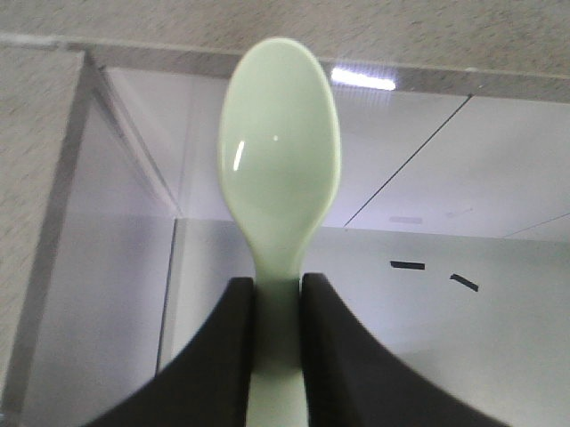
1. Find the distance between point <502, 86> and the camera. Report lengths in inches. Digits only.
18.0
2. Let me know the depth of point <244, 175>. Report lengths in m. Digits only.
0.130
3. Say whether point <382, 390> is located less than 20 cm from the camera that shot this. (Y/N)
Y.
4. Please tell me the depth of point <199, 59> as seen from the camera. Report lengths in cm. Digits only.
43.6
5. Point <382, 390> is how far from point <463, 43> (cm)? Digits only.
46.2
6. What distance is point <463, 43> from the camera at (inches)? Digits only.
17.8
